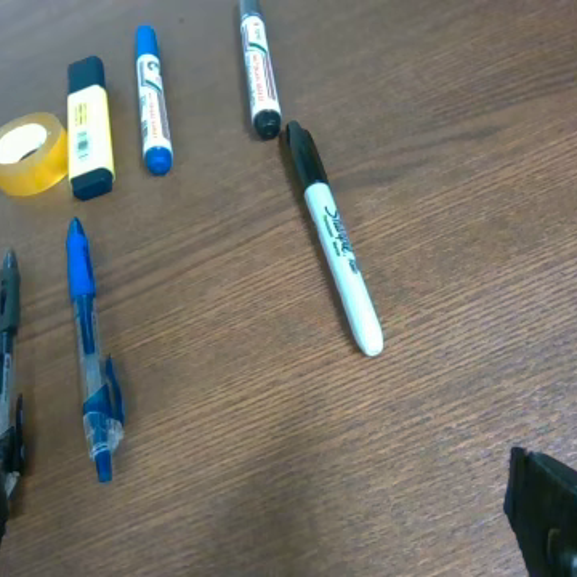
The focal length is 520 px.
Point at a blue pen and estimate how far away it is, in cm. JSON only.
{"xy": [100, 390], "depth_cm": 21.8}
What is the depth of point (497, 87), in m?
0.262
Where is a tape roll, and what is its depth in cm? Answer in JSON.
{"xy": [21, 157], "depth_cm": 30.9}
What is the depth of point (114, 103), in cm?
34.2
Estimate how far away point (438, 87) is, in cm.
27.3
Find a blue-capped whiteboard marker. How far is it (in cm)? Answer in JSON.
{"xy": [157, 149], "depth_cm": 28.4}
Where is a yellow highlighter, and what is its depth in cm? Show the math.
Location: (90, 143)
Edge pixels: (67, 130), (109, 126)
Size in pixels = sqrt((109 - 67)**2 + (130 - 126)**2) = 42 px
True size ~ 2.6 cm
Depth = focal length * true size / size in pixels = 520 * 2.6 / 42 = 32.2 cm
